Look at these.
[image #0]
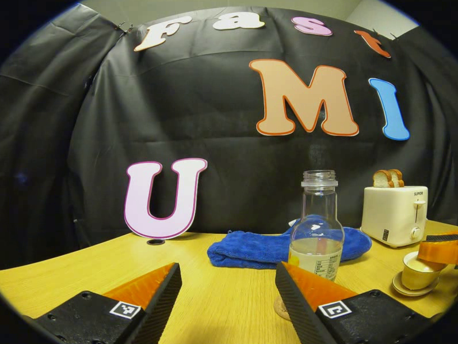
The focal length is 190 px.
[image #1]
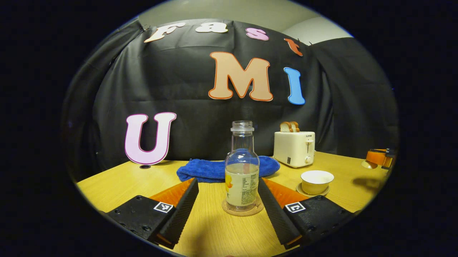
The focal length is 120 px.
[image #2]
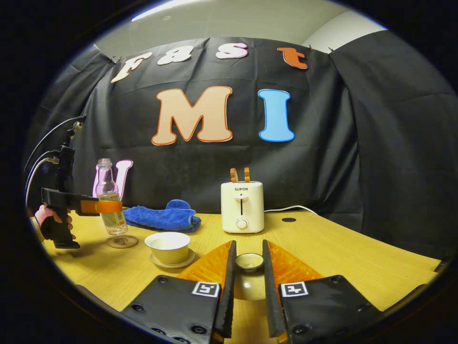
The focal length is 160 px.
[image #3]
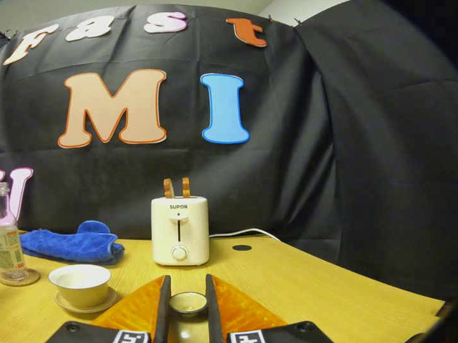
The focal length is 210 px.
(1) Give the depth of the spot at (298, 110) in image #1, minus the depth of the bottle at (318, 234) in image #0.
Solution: 46 centimeters.
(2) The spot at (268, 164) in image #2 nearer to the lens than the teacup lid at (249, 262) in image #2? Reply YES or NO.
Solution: NO.
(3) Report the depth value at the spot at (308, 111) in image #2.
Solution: Around 64 centimeters.
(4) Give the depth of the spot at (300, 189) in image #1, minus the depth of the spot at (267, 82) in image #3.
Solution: -57 centimeters.
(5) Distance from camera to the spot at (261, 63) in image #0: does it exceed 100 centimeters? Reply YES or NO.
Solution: NO.
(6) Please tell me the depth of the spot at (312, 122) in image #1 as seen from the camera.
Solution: Around 64 centimeters.
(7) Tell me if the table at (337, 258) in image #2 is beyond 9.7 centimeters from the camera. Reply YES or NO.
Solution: YES.
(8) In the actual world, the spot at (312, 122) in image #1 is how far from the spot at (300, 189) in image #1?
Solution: Around 62 centimeters.
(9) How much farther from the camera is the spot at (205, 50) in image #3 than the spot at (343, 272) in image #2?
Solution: 59 centimeters.
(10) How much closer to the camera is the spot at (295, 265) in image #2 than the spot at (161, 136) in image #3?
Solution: 56 centimeters.
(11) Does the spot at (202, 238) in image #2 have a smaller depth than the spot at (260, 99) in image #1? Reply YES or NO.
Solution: YES.
